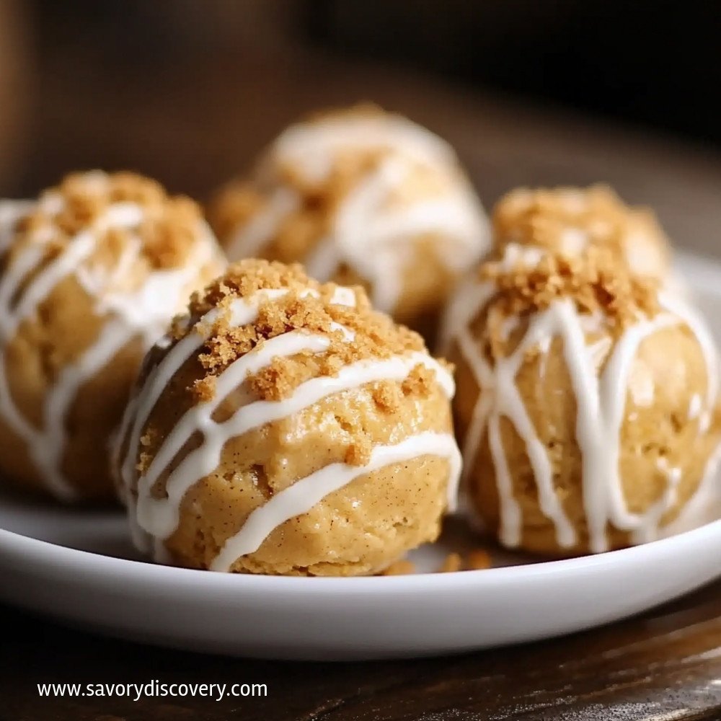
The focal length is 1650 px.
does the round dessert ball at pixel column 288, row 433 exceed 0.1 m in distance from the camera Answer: Yes
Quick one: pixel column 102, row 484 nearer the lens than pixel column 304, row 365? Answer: No
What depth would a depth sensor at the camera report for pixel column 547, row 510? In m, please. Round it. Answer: 0.21
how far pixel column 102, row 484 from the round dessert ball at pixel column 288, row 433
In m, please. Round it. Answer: 0.05
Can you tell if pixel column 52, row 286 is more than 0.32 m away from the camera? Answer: No
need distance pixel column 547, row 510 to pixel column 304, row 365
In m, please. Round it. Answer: 0.04
